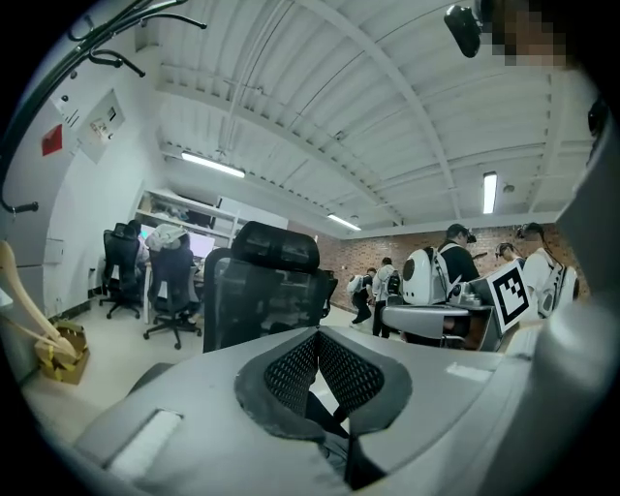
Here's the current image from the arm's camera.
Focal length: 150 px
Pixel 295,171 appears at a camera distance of 2.58 m.
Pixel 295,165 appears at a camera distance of 2.38 m.
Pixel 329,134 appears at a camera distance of 1.63 m.
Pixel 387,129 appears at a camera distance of 1.36 m.
